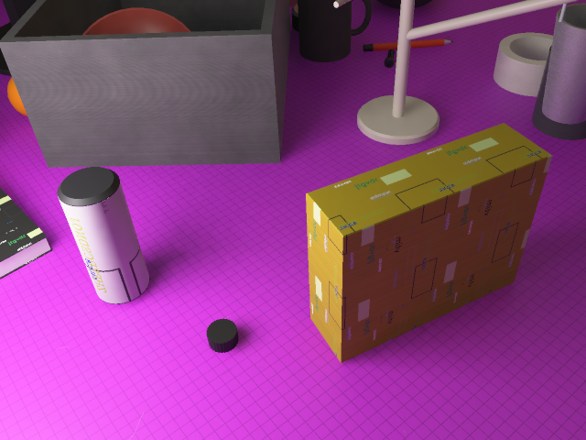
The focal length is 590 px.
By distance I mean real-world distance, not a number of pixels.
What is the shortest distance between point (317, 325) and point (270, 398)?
0.270 feet

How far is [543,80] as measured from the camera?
74.1cm

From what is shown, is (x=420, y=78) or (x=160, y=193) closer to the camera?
(x=160, y=193)

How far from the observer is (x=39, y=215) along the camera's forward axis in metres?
0.684

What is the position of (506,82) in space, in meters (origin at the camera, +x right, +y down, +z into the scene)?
(0.307, -0.198, 0.842)

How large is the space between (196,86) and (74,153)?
0.191 meters

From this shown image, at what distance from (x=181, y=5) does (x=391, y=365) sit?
29.50 inches

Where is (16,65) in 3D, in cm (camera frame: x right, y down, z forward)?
(-31.1, -17.4, 66.0)

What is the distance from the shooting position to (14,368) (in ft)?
1.725

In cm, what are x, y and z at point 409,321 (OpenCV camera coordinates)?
(10.5, 9.1, 52.6)

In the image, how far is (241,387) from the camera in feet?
1.645

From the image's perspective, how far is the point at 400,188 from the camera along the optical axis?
17.72 inches

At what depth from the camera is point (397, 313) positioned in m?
0.508

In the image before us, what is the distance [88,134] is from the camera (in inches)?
28.31

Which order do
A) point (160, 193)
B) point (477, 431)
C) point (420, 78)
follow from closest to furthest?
point (477, 431) → point (160, 193) → point (420, 78)

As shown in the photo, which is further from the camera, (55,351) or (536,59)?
(536,59)

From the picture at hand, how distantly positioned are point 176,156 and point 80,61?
156 mm

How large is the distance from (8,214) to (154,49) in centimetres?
24.6

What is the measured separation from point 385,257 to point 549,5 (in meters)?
0.332

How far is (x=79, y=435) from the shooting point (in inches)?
18.68

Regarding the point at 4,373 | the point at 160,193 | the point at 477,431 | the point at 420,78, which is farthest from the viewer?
the point at 420,78

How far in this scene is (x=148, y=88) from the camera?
26.55 inches

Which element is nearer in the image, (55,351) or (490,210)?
(490,210)
